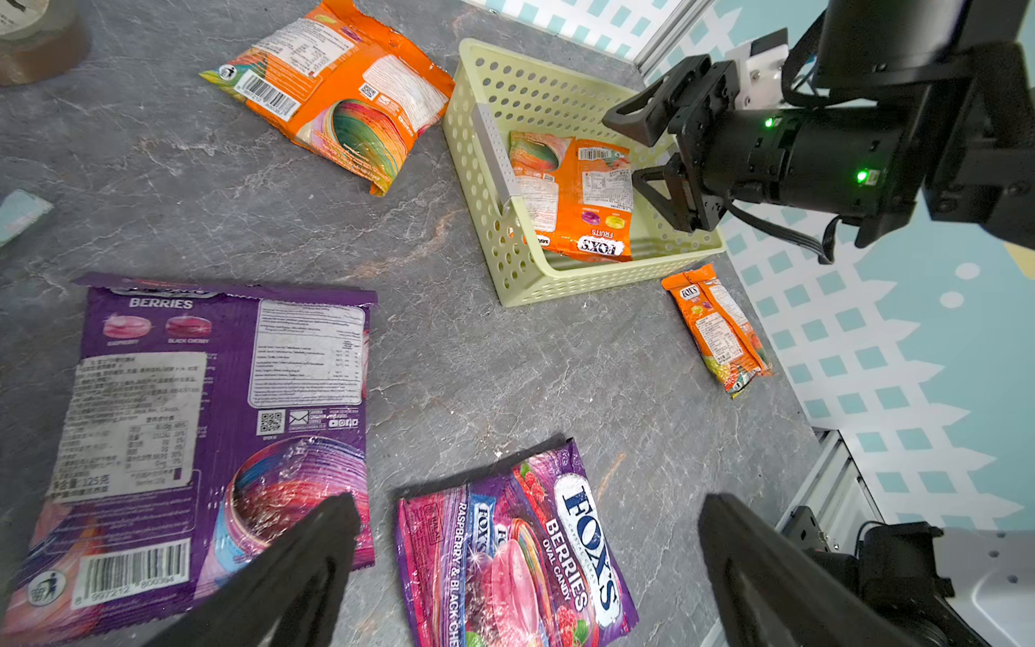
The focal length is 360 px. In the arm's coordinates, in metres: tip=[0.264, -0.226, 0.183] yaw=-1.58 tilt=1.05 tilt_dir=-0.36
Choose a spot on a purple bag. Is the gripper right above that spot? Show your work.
Purple bag: at (508, 567)
Spot straight below the gripper: (381, 516)
Gap right in the image ~ 0.078 m
Gap up in the image ~ -0.027 m
Image right, in the arm's axes = (cos(yaw), sin(yaw)) = (cos(-1.58), sin(-1.58)) = (-0.009, -1.000)
Image up, in the arm's axes = (-sin(yaw), cos(yaw)) = (1.000, -0.009)
Move = gap right * image right + gap up * image up = 0.078 * (-0.009, -1.000) + (-0.027) * (1.000, -0.009) = (-0.028, -0.078) m
Target = tip + move = (0.264, -0.226) + (-0.028, -0.078) = (0.236, -0.304) m
Distance to move = sqrt((-0.028)**2 + (-0.078)**2) = 0.083 m
Lined up (within 0.02 m)? 0.083 >= 0.02, so no
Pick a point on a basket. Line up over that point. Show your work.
Basket: at (515, 93)
Spot straight below the gripper: (381, 516)
Gap right in the image ~ 0.056 m
Gap up in the image ~ 0.355 m
Image right, in the arm's axes = (cos(yaw), sin(yaw)) = (cos(-1.58), sin(-1.58)) = (-0.009, -1.000)
Image up, in the arm's axes = (-sin(yaw), cos(yaw)) = (1.000, -0.009)
Move = gap right * image right + gap up * image up = 0.056 * (-0.009, -1.000) + 0.355 * (1.000, -0.009) = (0.354, -0.059) m
Target = tip + move = (0.264, -0.226) + (0.354, -0.059) = (0.618, -0.285) m
Distance to move = sqrt(0.354**2 + (-0.059)**2) = 0.359 m
Already lined up (within 0.02 m)? 0.359 >= 0.02, so no
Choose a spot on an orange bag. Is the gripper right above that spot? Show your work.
Orange bag: at (336, 79)
Spot straight below the gripper: (381, 516)
Gap right in the image ~ -0.093 m
Gap up in the image ~ 0.282 m
Image right, in the arm's axes = (cos(yaw), sin(yaw)) = (cos(-1.58), sin(-1.58)) = (-0.009, -1.000)
Image up, in the arm's axes = (-sin(yaw), cos(yaw)) = (1.000, -0.009)
Move = gap right * image right + gap up * image up = -0.093 * (-0.009, -1.000) + 0.282 * (1.000, -0.009) = (0.283, 0.090) m
Target = tip + move = (0.264, -0.226) + (0.283, 0.090) = (0.547, -0.136) m
Distance to move = sqrt(0.283**2 + 0.090**2) = 0.297 m
Lined up (within 0.02 m)? 0.297 >= 0.02, so no
